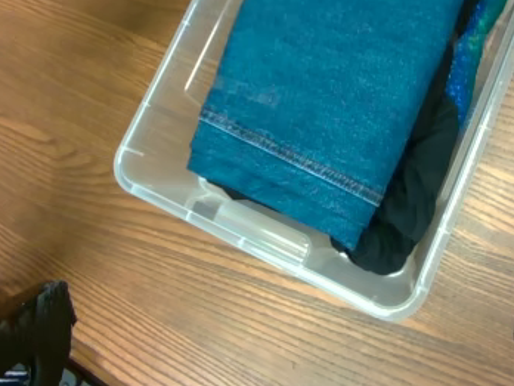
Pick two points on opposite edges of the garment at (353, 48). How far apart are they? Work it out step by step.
Actual span ≈ 17.5 cm
Edges: (244, 3), (429, 80)
Apparent span = √((429 − 244)² + (80 − 3)²) = 200 px
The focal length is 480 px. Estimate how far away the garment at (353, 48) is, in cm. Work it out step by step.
Depth = focal length × actual span / apparent span = 480 × 17.5 / 200 = 42.0 cm
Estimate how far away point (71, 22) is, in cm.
63.4
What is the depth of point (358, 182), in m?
0.371
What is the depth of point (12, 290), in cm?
56.9
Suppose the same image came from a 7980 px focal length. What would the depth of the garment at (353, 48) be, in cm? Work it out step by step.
Depth = focal length × actual span / apparent span = 7980 × 17.5 / 200 = 698.2 cm
